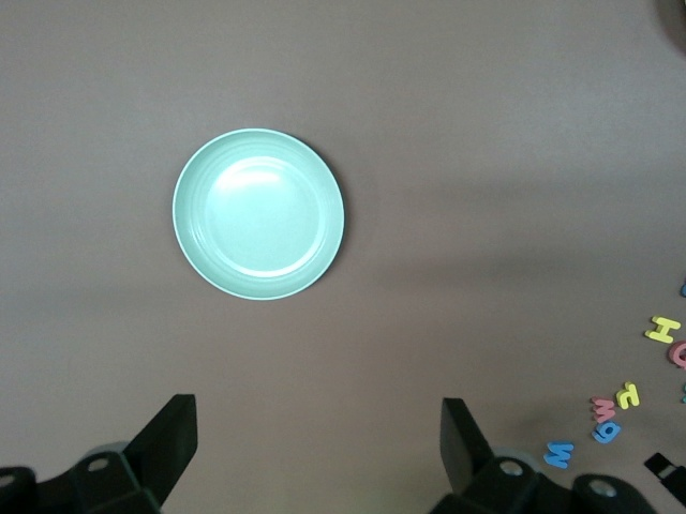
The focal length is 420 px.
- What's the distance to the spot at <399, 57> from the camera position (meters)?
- 0.46 m.
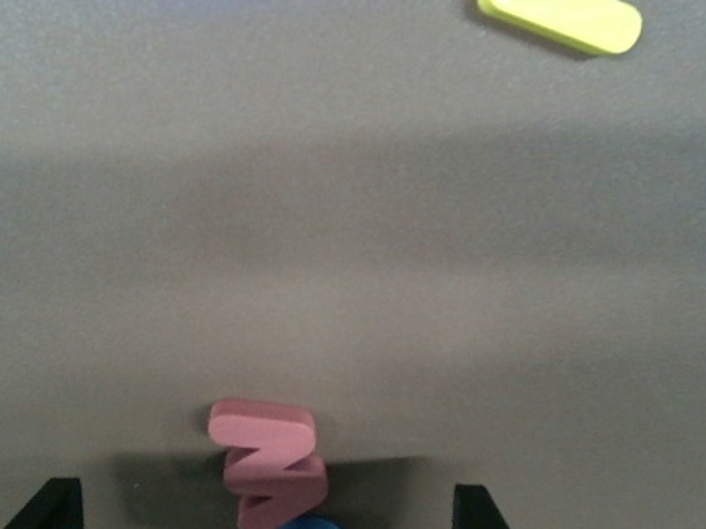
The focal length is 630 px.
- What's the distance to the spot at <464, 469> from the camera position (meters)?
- 0.16 m.
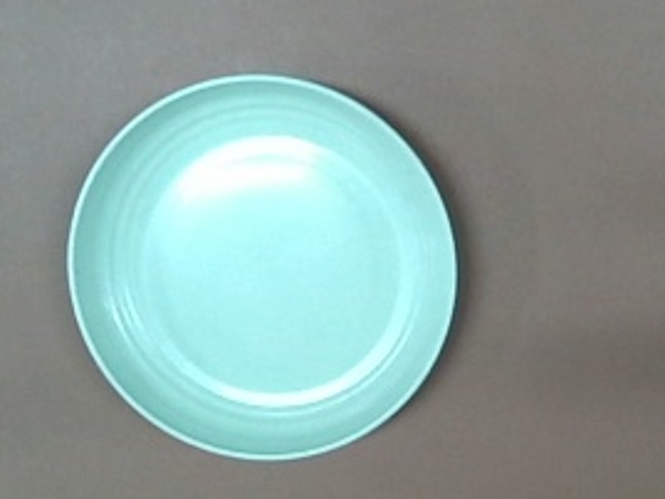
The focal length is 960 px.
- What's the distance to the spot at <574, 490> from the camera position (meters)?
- 0.52 m.
